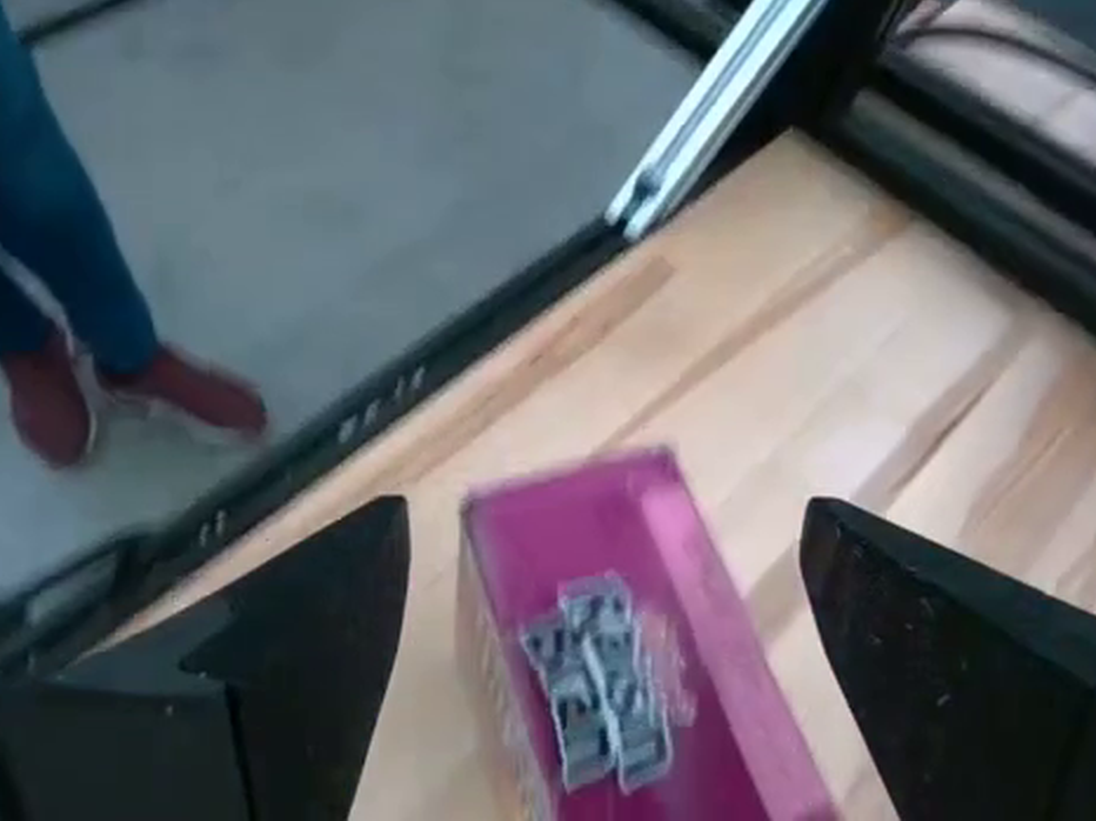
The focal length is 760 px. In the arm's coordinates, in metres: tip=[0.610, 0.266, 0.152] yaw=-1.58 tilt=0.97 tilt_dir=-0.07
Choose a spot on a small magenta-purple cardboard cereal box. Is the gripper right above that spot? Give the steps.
Small magenta-purple cardboard cereal box: pixel (629, 633)
Where the gripper would land: (595, 567)
Gap right in the picture ≈ 0.005 m
Gap up in the picture ≈ -0.011 m
Picture right, in the arm's axes = (cos(yaw), sin(yaw)) = (cos(-1.58), sin(-1.58)) = (-0.009, -1.000)
Picture up, in the arm's axes = (-sin(yaw), cos(yaw)) = (1.000, -0.009)
Move = gap right × picture right + gap up × picture up = 0.005 × (-0.009, -1.000) + (-0.011) × (1.000, -0.009) = (-0.011, -0.005) m
New position = tip + move = (0.610, 0.266) + (-0.011, -0.005) = (0.599, 0.261) m
Length of the move = √((-0.011)² + (-0.005)²) = 0.012 m
Lined up (within 0.02 m)? 0.012 < 0.02, so yes
